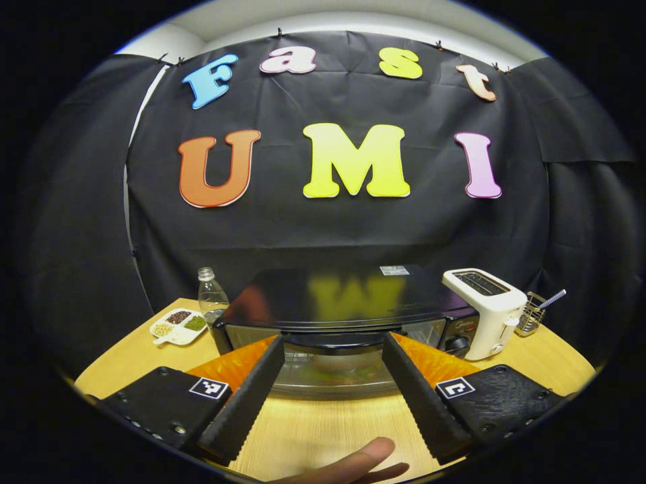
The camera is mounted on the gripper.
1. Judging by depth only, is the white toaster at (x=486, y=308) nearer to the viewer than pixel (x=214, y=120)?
Yes.
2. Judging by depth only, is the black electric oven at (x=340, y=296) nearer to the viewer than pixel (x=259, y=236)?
Yes.
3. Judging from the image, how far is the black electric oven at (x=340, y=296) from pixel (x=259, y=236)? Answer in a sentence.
A straight line from the black electric oven at (x=340, y=296) to pixel (x=259, y=236) would be 44.0 centimeters long.
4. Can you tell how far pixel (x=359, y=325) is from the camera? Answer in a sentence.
From the viewpoint of this photo, pixel (x=359, y=325) is 21.1 centimeters away.
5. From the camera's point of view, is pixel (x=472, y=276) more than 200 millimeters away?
Yes.
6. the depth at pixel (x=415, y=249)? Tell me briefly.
The depth of pixel (x=415, y=249) is 61.6 centimeters.
